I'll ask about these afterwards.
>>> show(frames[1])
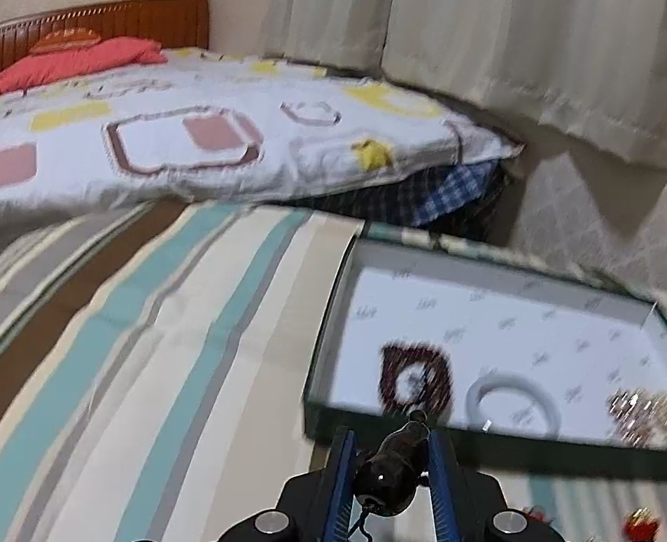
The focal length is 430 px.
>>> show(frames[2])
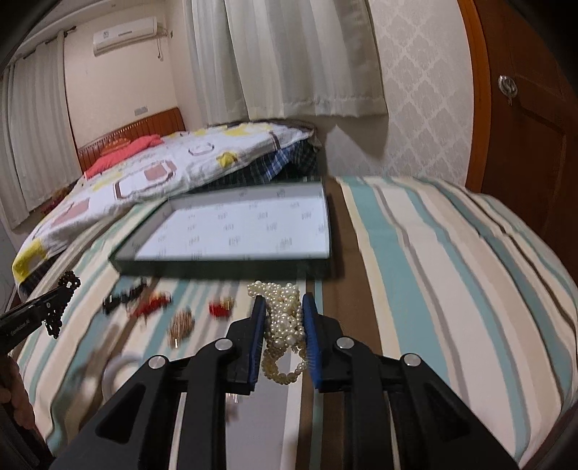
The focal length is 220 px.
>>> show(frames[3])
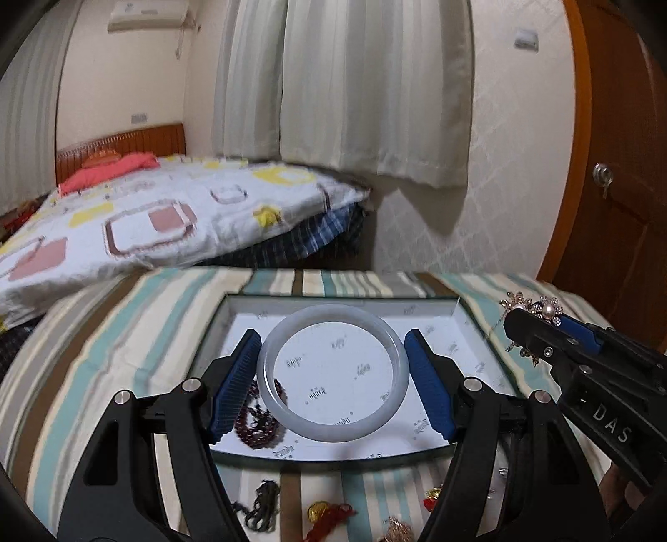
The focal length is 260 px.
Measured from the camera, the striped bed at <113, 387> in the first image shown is 25.3 centimeters away.
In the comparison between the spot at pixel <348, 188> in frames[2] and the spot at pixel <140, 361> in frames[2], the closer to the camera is the spot at pixel <140, 361> in frames[2].
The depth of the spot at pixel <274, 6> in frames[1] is 153.5 centimeters.
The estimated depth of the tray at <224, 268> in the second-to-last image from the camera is 23.8 centimeters.
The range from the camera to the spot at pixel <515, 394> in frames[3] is 19.5 centimeters.
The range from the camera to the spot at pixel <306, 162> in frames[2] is 104.2 centimeters.
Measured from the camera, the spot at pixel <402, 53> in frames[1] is 116.1 centimeters away.
